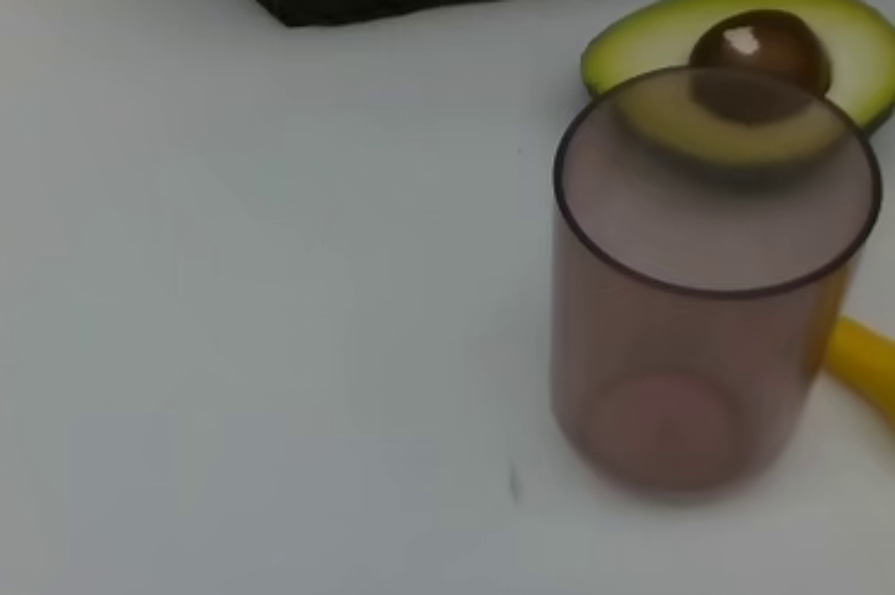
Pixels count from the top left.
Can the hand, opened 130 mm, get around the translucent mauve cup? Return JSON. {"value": true}
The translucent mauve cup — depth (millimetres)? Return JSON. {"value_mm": 303}
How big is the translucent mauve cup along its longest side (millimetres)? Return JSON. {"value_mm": 104}
